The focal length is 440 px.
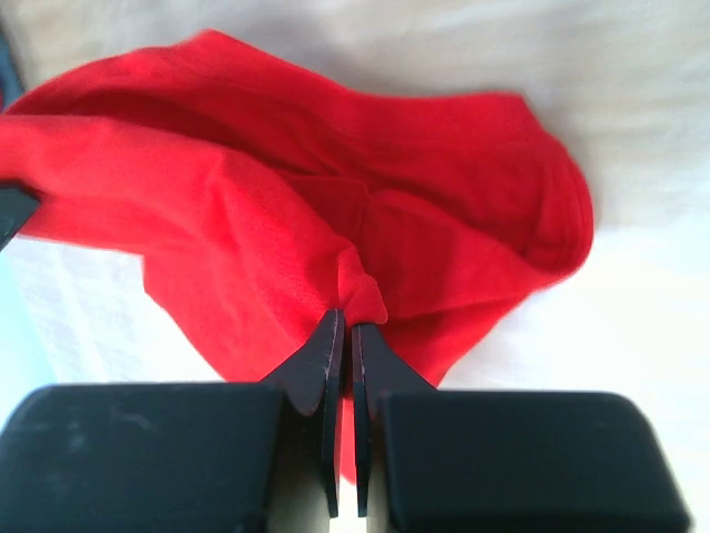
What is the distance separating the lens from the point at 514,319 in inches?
8.55

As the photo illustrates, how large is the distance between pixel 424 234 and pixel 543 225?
0.048 m

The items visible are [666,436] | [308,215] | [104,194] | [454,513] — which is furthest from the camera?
[666,436]

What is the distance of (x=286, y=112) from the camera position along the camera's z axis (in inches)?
7.70

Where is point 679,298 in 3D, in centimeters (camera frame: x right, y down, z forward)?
(13.1, 1.3, 17.4)

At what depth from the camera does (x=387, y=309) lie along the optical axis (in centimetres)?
17.6

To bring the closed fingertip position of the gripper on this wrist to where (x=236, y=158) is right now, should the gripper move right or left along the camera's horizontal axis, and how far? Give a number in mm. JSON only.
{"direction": "left", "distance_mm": 40}

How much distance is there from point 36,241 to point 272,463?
0.615 m

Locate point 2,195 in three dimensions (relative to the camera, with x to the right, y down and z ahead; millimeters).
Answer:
(-151, -30, 183)

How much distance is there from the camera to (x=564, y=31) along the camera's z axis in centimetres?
16.2

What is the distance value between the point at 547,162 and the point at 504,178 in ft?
0.057

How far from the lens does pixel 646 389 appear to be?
0.636ft

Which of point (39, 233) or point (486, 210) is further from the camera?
point (39, 233)

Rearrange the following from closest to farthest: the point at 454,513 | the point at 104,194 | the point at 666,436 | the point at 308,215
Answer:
the point at 454,513
the point at 308,215
the point at 104,194
the point at 666,436

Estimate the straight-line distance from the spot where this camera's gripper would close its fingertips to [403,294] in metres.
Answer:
0.036

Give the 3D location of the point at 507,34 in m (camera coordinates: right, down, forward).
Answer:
(0.060, -0.093, 0.173)

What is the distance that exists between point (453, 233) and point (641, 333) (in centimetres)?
9.4

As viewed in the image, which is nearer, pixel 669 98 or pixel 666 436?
pixel 669 98

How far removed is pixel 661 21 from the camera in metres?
0.147

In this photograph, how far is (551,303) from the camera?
203 millimetres

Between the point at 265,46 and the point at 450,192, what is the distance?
13.7cm

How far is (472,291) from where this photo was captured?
0.585 feet

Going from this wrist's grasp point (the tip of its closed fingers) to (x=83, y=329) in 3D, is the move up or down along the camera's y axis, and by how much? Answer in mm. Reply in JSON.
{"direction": "down", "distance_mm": 61}

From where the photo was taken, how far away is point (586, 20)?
157 mm

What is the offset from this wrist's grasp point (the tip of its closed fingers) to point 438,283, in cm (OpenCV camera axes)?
(3.7, -1.1, 3.0)

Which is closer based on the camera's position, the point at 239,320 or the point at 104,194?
the point at 104,194

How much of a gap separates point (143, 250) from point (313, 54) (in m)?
0.130
